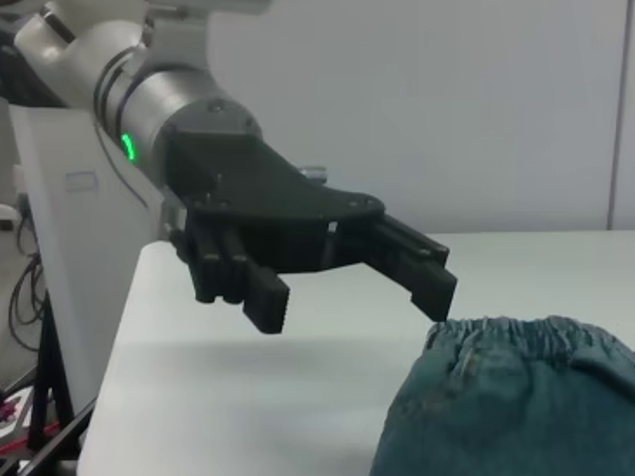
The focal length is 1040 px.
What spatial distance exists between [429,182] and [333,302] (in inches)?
7.87

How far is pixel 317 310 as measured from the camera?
70.2 cm

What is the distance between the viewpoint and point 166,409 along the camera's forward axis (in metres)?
0.559

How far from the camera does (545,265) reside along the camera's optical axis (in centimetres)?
78.8

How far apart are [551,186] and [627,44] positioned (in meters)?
0.128

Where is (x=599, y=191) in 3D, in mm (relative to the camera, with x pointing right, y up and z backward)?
(237, 40, -874)

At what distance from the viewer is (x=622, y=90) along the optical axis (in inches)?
33.22

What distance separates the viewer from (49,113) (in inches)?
63.62

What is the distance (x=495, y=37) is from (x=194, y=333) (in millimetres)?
351

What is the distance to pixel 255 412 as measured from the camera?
552 mm

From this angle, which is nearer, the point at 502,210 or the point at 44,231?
the point at 502,210

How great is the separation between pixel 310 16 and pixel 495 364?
1.296 feet

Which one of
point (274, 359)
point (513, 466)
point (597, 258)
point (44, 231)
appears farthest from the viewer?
point (44, 231)

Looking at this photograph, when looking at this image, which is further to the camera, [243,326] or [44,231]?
[44,231]

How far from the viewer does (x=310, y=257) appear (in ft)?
1.453

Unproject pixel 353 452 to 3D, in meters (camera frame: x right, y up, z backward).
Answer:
(0.018, -0.105, -0.507)

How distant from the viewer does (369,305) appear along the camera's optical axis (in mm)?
708

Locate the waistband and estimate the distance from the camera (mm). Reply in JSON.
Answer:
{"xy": [526, 334], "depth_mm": 555}
